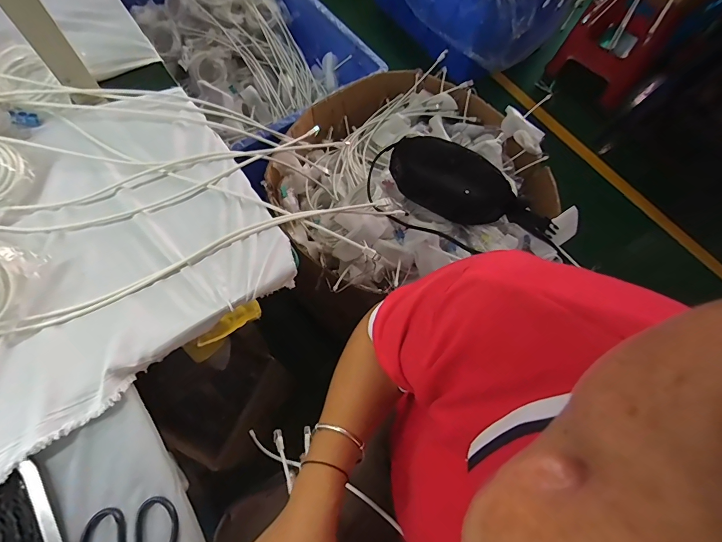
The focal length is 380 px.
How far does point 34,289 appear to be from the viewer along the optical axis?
0.443 metres

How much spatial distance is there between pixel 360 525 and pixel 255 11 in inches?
53.20

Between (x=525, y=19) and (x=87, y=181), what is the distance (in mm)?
1484

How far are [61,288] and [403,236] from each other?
1.782ft

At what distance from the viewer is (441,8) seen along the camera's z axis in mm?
1450

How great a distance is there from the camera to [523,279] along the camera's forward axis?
0.223 metres

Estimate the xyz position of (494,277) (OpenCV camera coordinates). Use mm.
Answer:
(84, 4, 239)

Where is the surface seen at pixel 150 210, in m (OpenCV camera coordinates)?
(-0.275, -0.078, 0.493)

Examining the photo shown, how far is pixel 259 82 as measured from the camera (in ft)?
3.646

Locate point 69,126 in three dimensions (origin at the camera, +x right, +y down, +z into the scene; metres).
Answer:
(-0.415, -0.206, 0.539)

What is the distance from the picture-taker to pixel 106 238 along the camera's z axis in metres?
0.478

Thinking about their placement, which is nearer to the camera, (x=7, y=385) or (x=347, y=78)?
(x=7, y=385)

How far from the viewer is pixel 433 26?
60.10 inches

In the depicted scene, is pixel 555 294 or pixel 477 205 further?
pixel 477 205

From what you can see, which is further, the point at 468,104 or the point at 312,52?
the point at 312,52

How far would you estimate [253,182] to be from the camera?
0.820 meters

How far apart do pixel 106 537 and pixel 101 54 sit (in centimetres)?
67.4

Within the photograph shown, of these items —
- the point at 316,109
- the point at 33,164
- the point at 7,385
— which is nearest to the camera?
the point at 7,385

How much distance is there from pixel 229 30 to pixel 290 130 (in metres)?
0.497

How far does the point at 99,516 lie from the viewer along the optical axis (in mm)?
374

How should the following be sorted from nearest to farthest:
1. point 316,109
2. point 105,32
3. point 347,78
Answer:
point 105,32
point 316,109
point 347,78

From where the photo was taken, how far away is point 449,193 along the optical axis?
72.5 cm

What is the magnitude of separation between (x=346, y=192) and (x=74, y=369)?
624mm
